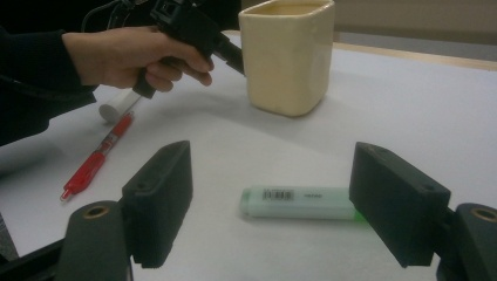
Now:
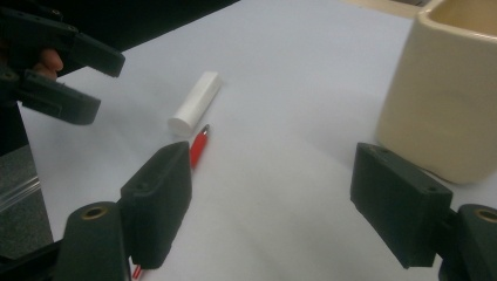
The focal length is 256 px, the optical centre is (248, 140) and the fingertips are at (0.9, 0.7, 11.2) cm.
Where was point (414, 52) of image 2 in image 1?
[244, 33]
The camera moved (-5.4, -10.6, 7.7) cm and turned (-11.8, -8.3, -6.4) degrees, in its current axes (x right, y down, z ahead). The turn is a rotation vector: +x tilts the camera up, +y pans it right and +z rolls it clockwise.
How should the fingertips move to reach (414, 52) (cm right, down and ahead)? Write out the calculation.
Match in image 1: (244, 33)
Lens distortion: small
Without the rotation = (244, 33) rotated by (11.8, 8.3, 6.4) degrees = (300, -35)
Parallax in x = 300 - 414 = -114 px
Pixels from centre = 300 - 248 = 52 px
Depth = (focal length × move right - pixels from centre × move ahead) / parallax = (256 × (-5.4) - 52 × 7.7) / (-114) = (-1382.4 - 400.4) / (-114) = -1782.8 / (-114) = 15.6 cm
Right of the camera ≈ 10.3 cm
Down from the camera ≈ -5.5 cm
Offset = (right, down, depth) - fingertips = (10.3, -5.5, 15.6) - (0.9, 0.7, 11.2) = (9.4, -6.2, 4.4) cm
Between the fingers? no
